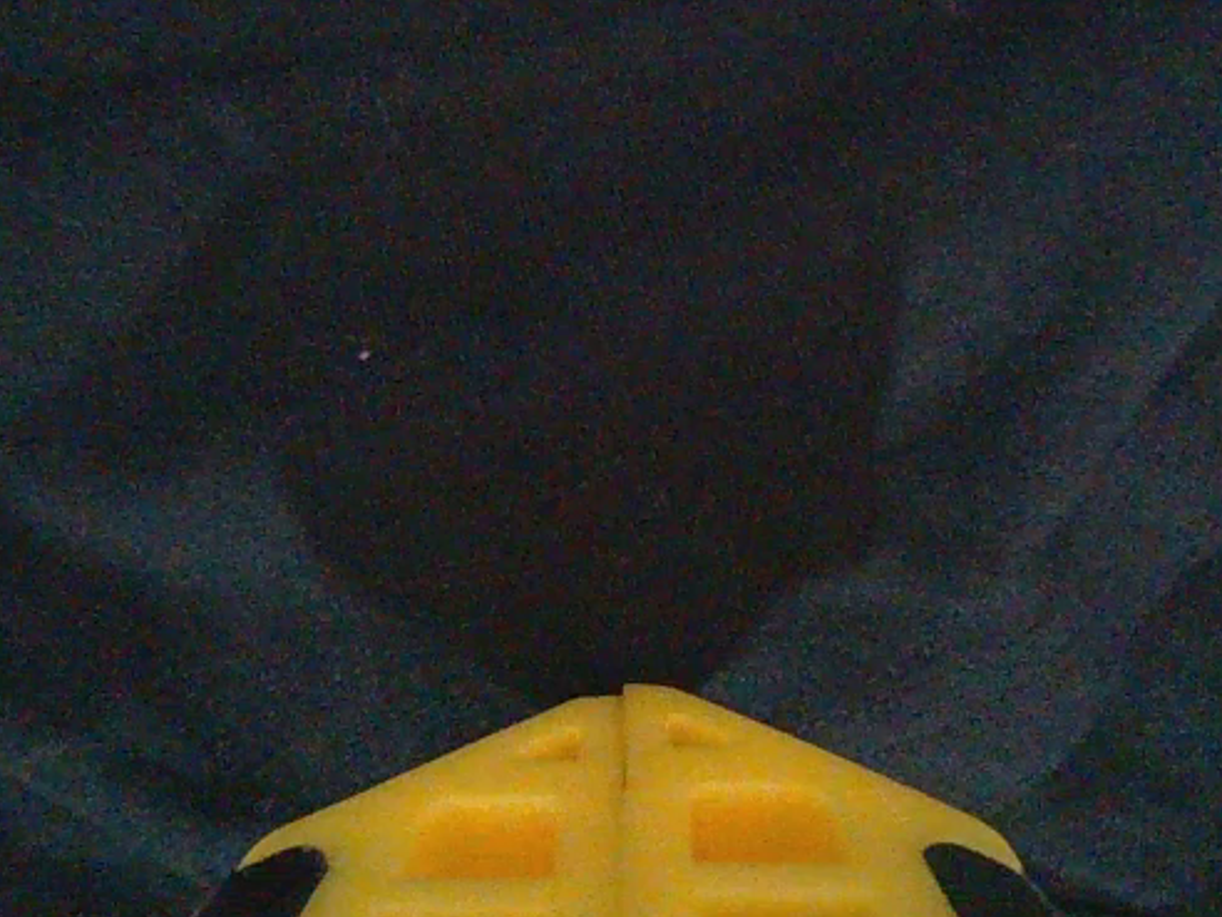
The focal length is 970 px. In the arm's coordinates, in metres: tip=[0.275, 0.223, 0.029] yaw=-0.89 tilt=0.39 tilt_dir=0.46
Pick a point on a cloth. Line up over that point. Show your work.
Cloth: pixel (557, 155)
Where the gripper would land: (614, 703)
Error right in the picture ≈ -0.005 m
Error up in the picture ≈ 0.058 m
Picture right, in the arm's axes = (cos(yaw), sin(yaw)) = (cos(-0.89), sin(-0.89)) = (0.629, -0.777)
Picture up, in the arm's axes = (-sin(yaw), cos(yaw)) = (0.777, 0.629)
Move = error right × picture right + error up × picture up = -0.005 × (0.629, -0.777) + 0.058 × (0.777, 0.629) = (0.042, 0.040) m
New position = tip + move = (0.275, 0.223) + (0.042, 0.040) = (0.317, 0.263) m
Length of the move = √(0.042² + 0.040²) = 0.058 m
Lined up before the move (within 0.02 m)? 0.058 ≥ 0.02, so no
